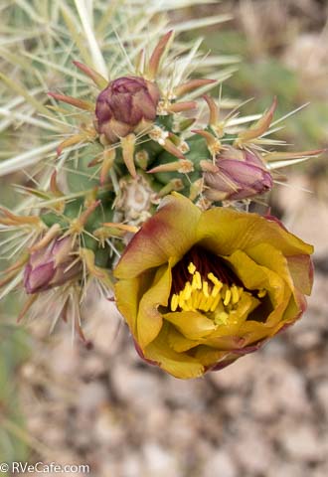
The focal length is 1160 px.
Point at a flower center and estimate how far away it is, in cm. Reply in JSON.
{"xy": [208, 287], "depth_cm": 24.4}
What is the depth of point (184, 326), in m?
0.23
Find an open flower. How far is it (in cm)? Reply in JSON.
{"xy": [210, 284], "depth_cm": 24.5}
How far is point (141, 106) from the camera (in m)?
0.25
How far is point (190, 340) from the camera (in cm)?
23.4
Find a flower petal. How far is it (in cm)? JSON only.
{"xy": [245, 233], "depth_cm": 23.6}
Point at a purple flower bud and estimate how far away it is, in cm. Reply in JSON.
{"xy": [238, 176], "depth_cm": 24.7}
